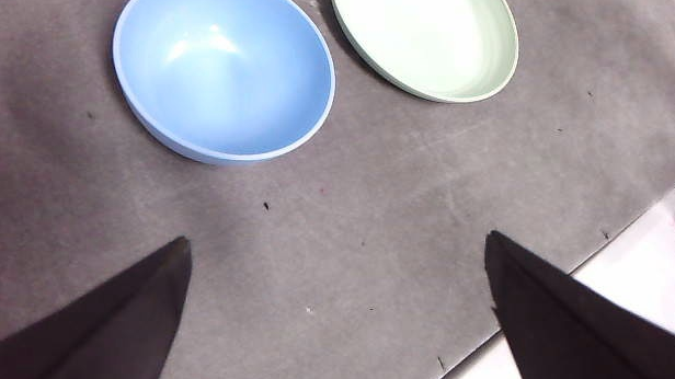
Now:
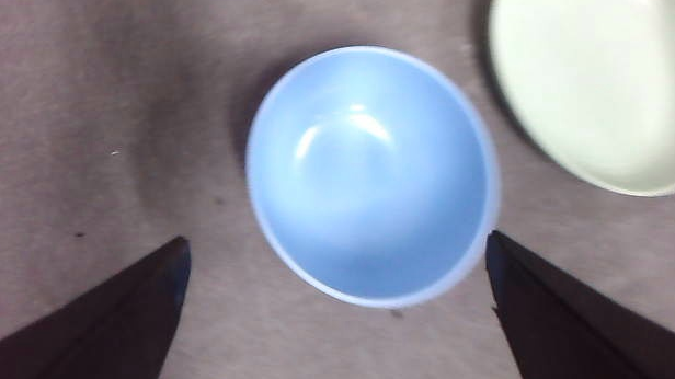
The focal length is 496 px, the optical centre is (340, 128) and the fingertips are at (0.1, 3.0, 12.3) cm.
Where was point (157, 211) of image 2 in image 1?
[27, 124]
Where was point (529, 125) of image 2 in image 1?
[367, 52]
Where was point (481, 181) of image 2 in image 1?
[325, 78]
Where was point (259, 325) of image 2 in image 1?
[135, 218]
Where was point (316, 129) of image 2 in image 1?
[177, 47]
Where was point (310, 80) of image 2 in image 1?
out of view
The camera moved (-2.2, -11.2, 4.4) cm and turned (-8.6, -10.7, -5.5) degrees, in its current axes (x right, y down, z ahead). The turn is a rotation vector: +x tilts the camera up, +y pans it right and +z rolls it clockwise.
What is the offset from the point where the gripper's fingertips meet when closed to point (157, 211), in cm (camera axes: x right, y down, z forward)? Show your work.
In image 1: (27, 124)
Lens distortion: small
Without the rotation = (27, 124) rotated by (8.6, 10.7, 5.5) degrees = (145, 29)
Parallax in y = 29 − 211 = -182 px
Pixels from centre = 29 − 128 = -99 px
Depth = (focal length × move down − pixels from centre × move ahead) ÷ parallax = (496 × (-11.2) − (-99) × 4.4) ÷ (-182) = (-5555.2 − (-435.6)) ÷ (-182) = -5119.6 ÷ (-182) = 28.1 cm
Right of the camera = (x − centre x) × depth ÷ focal length = (157 − 340) × 28.1 ÷ 496 = -10.4 cm
Down from the camera = (y − centre y) × depth ÷ focal length = (211 − 128) × 28.1 ÷ 496 = 4.7 cm
Offset = (right, down, depth) − fingertips = (-10.4, 4.7, 28.1) − (0.1, 3.0, 12.3) = (-10.5, 1.7, 15.8) cm
Would the fingertips close on that exact spot? no
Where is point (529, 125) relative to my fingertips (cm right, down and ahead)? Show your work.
In image 1: (367, 52)
Lens distortion: small
Without the rotation = (367, 52) rotated by (8.6, 10.7, 5.5) degrees = (476, -22)
Parallax in y = -22 − 125 = -147 px
Pixels from centre = -22 − 128 = -150 px
Depth = (focal length × move down − pixels from centre × move ahead) ÷ parallax = (496 × (-11.2) − (-150) × 4.4) ÷ (-147) = (-5555.2 − (-660)) ÷ (-147) = -4895.2 ÷ (-147) = 33.3 cm
Right of the camera = (x − centre x) × depth ÷ focal length = (529 − 340) × 33.3 ÷ 496 = 12.7 cm
Down from the camera = (y − centre y) × depth ÷ focal length = (125 − 128) × 33.3 ÷ 496 = -0.2 cm
Offset = (right, down, depth) − fingertips = (12.7, -0.2, 33.3) − (0.1, 3.0, 12.3) = (12.6, -3.2, 21.0) cm
Would the fingertips close on that exact spot? no
